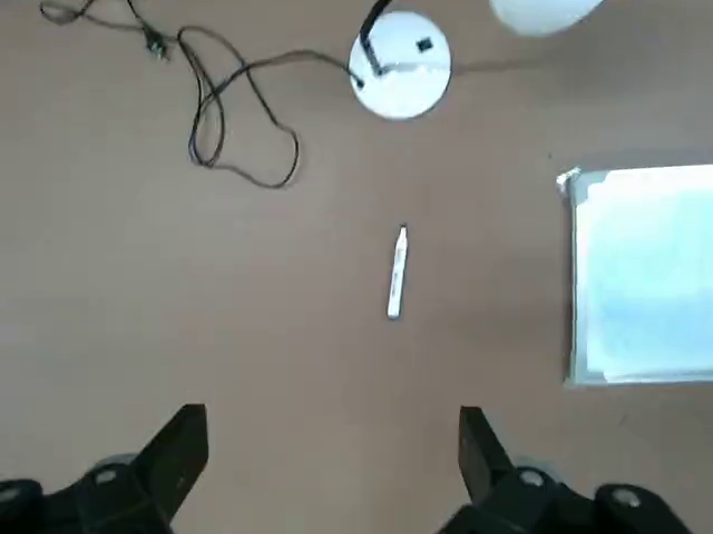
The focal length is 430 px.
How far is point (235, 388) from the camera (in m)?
0.67
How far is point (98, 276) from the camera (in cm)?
66.8
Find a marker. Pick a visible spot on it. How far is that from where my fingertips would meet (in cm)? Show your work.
Where the fingertips would meet: pixel (335, 413), depth ≈ 15.6 cm
Marker: pixel (402, 244), depth ≈ 62.1 cm
Ahead = object depth - fingertip depth = 62.1 - 15.6 = 46.5 cm
Right of the fingertips ≈ 7.2 cm
Down from the fingertips ≈ -9.2 cm
Distance = sqrt(ahead^2 + right^2 + down^2) = sqrt(46.5^2 + 7.2^2 + (-9.2)^2) = 47.9 cm
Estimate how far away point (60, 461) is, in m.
0.70
